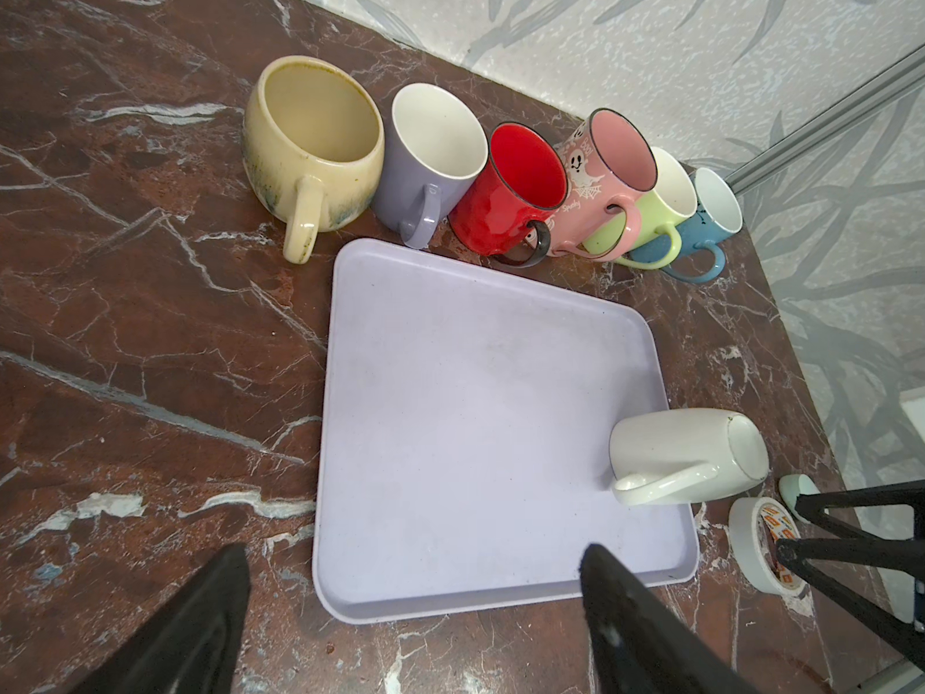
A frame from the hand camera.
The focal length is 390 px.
Compared with panning right, does panning the camera left carry more or less chance of the tape roll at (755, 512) blocking the middle of the view? less
If the arm must stay on the far side of the tape roll from the red mug at (508, 204), which side of the tape roll should it be on, left or right? right
Measuring how far the pale green mug at (666, 206) is from the red mug at (508, 204), with the tape's end hooked on the red mug at (508, 204), which way does the tape run across the photo: left or right? right
